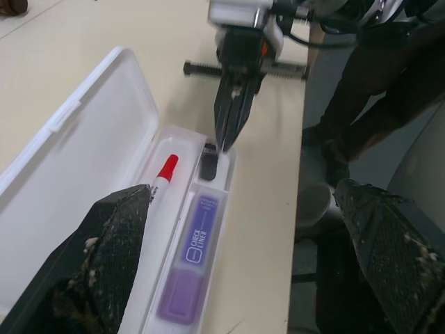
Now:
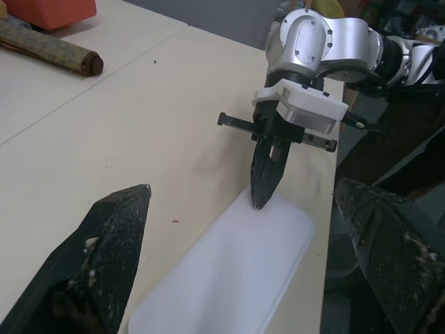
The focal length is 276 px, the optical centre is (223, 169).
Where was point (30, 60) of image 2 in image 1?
out of view
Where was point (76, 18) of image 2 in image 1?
out of view
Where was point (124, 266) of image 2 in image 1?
on the gripper
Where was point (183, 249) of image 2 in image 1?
hidden
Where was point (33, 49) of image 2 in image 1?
out of view
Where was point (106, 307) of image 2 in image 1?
on the gripper
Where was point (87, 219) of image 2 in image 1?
on the gripper
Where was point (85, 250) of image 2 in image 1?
on the gripper
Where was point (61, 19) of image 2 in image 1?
out of view
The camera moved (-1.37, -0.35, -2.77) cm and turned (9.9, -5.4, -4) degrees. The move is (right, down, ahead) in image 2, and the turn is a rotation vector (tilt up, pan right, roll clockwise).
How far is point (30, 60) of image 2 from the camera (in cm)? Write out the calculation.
Same point in image 1: out of view, so can't triangulate
Depth by eye ~ 42.9 cm
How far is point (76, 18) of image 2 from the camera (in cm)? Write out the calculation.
Same point in image 1: out of view, so can't triangulate
Depth by eye ~ 50.3 cm
